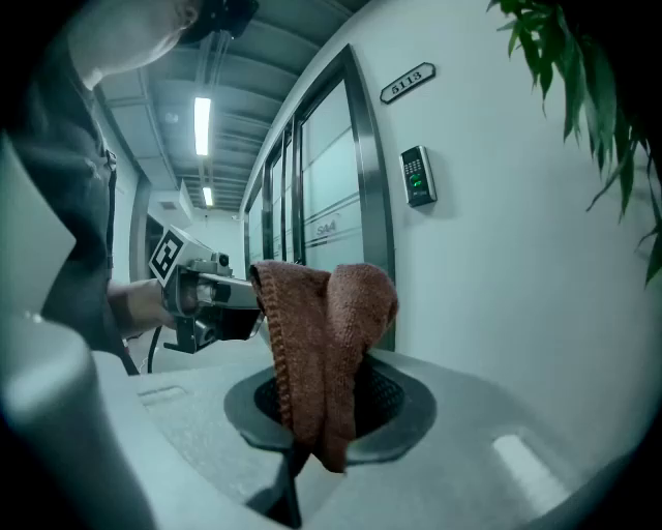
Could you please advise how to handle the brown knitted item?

Grip gently, avoid snagging the knit

How far back from point (235,286) is point (334,230) along the optical axis (millimeters)?

Approx. 729 millimetres

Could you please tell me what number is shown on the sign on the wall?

The sign shows the number 5113.

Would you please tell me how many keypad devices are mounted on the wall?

One keypad device

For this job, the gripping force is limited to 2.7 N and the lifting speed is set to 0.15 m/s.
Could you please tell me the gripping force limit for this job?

The gripping force limit is 2.7 N.

For this image, determine the depth of the cloth at (326,317). Report lengths in millimeters.

Approx. 75 millimetres

